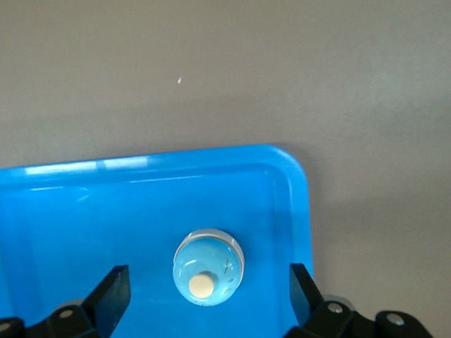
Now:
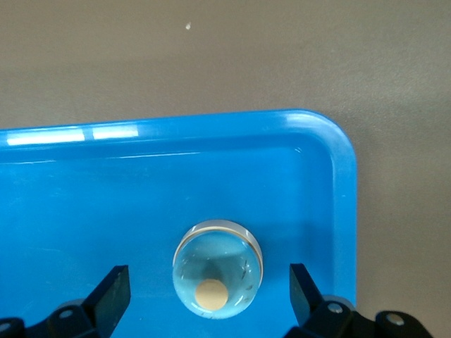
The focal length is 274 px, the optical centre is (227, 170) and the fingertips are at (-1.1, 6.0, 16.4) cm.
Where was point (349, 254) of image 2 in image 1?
[304, 249]
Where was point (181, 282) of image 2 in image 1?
[179, 277]
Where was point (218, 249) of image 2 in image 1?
[207, 251]
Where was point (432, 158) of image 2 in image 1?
[370, 176]
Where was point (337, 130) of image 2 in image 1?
[292, 159]
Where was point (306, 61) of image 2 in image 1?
[271, 104]
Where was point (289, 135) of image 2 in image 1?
[257, 164]
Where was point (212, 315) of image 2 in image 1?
[203, 302]
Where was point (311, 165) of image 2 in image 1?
[277, 184]
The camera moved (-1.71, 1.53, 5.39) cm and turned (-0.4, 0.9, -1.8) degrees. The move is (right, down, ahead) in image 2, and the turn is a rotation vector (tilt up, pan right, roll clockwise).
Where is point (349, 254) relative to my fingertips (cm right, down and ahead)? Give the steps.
Match in image 1: (304, 249)
Lens distortion: small
Without the rotation = (304, 249) rotated by (0.4, -0.9, 1.8) degrees = (297, 249)
Shift in x = 297 − 349 = -52 px
Pixels from centre = 297 − 227 = 70 px
Depth = (focal length × move right − pixels from centre × move ahead) ÷ shift = (274 × (-1.71) − 70 × 5.39) ÷ (-52) = (-468.54 − 377.3) ÷ (-52) = -845.84 ÷ (-52) = 16.3 cm
Right of the camera = (x − centre x) × depth ÷ focal length = (349 − 227) × 16.3 ÷ 274 = 7.3 cm
Down from the camera = (y − centre y) × depth ÷ focal length = (254 − 170) × 16.3 ÷ 274 = 5.0 cm
From the fingertips = (right, down, depth) − fingertips = (7.3, 5.0, 16.3) − (-1.1, 6.0, 16.4) = (8.4, -1.0, -0.1) cm
Would the fingertips close on that exact spot? no
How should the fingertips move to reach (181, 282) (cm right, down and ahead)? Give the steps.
Match in image 1: (179, 277)
Lens distortion: small
Without the rotation = (179, 277) rotated by (0.4, -0.9, 1.8) degrees = (171, 273)
Shift in x = 171 − 181 = -10 px
Pixels from centre = 171 − 227 = -56 px
Depth = (focal length × move right − pixels from centre × move ahead) ÷ shift = (274 × (-1.71) − (-56) × 5.39) ÷ (-10) = (-468.54 − (-301.84)) ÷ (-10) = -166.7 ÷ (-10) = 16.7 cm
Right of the camera = (x − centre x) × depth ÷ focal length = (181 − 227) × 16.7 ÷ 274 = -2.8 cm
Down from the camera = (y − centre y) × depth ÷ focal length = (282 − 170) × 16.7 ÷ 274 = 6.8 cm
From the fingertips = (right, down, depth) − fingertips = (-2.8, 6.8, 16.7) − (-1.1, 6.0, 16.4) = (-1.7, 0.8, 0.3) cm
Would the fingertips close on that exact spot? yes
